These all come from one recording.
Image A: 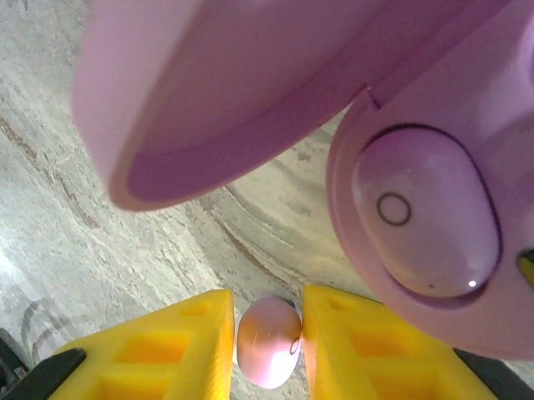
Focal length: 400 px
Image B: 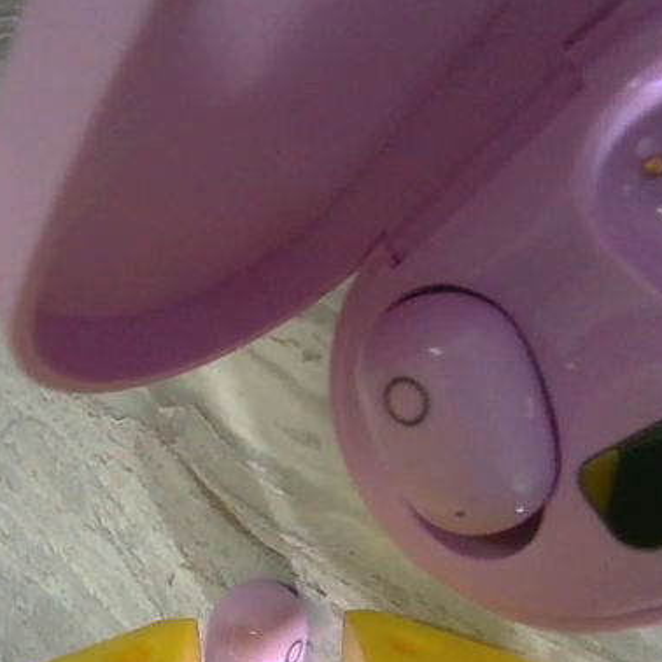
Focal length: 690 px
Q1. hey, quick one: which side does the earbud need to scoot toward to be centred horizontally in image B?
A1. Left

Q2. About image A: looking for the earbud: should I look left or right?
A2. Right

